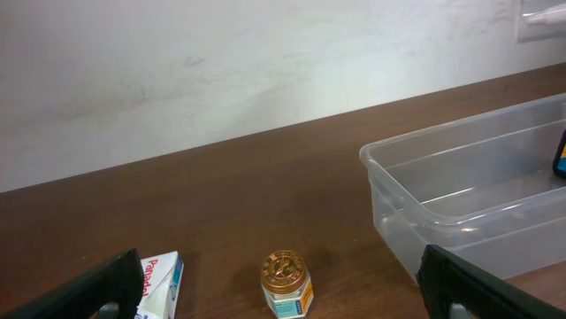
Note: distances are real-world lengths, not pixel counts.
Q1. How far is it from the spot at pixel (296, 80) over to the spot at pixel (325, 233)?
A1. About 36.4 cm.

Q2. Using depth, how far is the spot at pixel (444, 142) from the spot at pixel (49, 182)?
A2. Straight line: 72.0 cm.

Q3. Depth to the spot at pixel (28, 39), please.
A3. 48.5 cm.

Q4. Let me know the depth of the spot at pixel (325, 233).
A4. Estimated at 33.9 cm.

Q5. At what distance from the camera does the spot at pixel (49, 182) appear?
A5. Looks like 58.9 cm.

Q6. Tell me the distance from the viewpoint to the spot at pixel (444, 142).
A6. Estimated at 31.3 cm.

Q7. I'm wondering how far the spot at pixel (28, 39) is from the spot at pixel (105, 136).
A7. They're about 19.8 cm apart.

